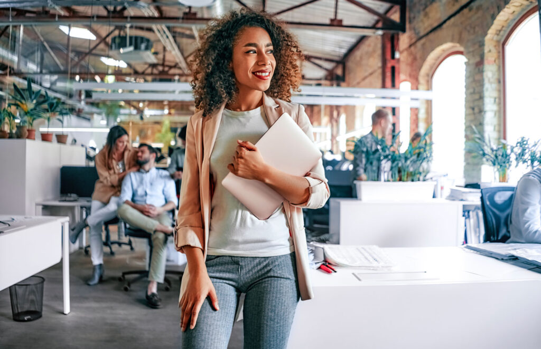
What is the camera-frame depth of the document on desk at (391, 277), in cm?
141.5
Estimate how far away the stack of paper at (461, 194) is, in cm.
384.0
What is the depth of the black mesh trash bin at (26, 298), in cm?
297.3
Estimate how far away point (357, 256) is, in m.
1.59
